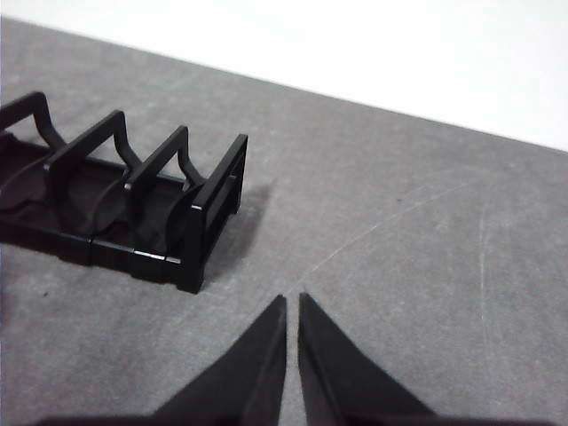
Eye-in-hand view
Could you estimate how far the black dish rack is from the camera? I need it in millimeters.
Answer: 339 mm
